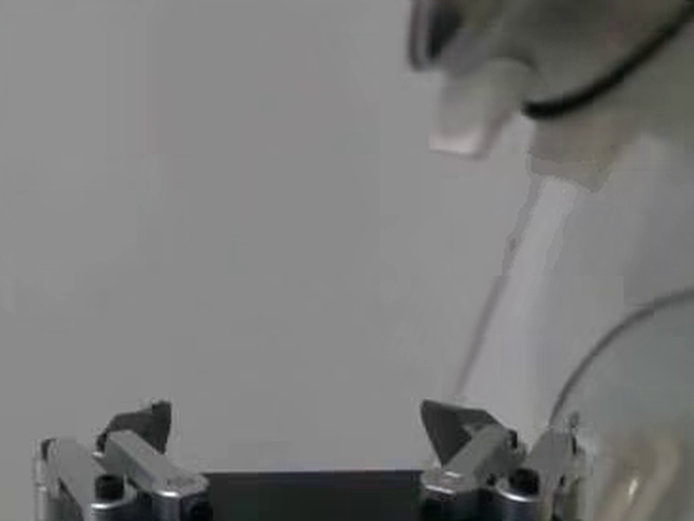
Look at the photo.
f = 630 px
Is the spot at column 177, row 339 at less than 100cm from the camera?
Yep
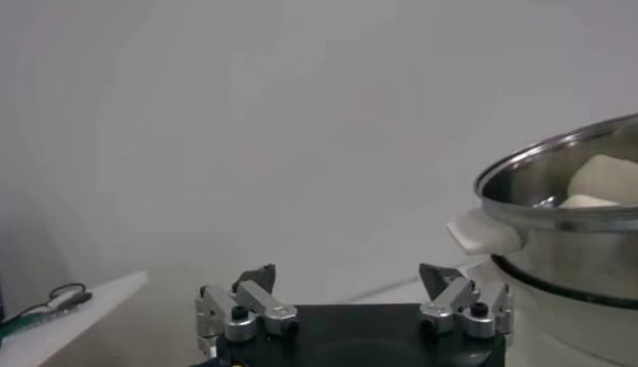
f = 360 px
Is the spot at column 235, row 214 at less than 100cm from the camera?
Yep
